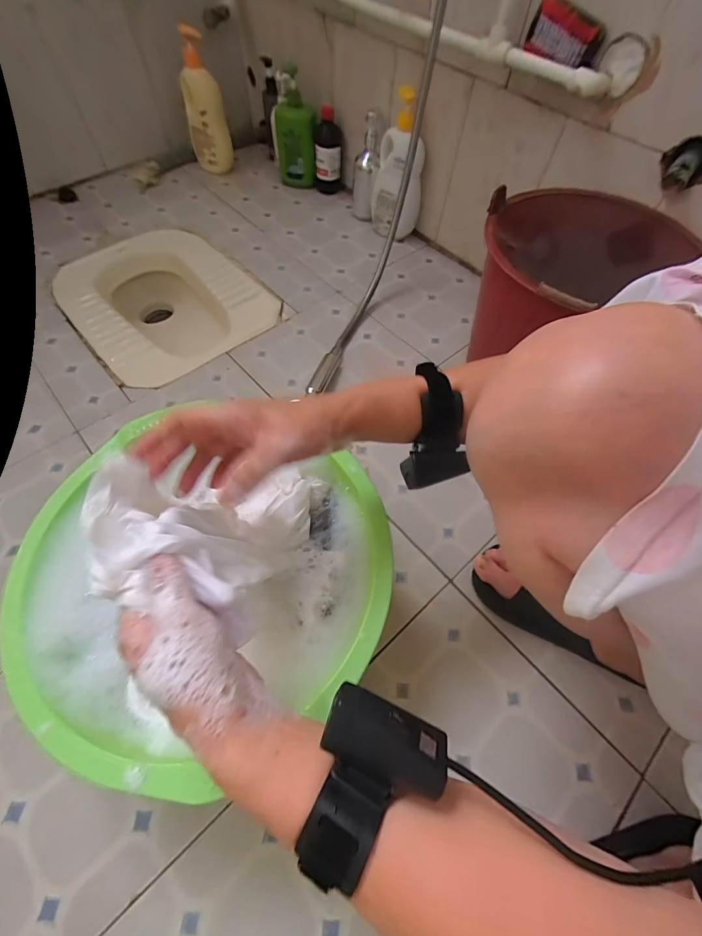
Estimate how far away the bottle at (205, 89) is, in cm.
96.2
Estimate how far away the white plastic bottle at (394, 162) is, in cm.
86.6
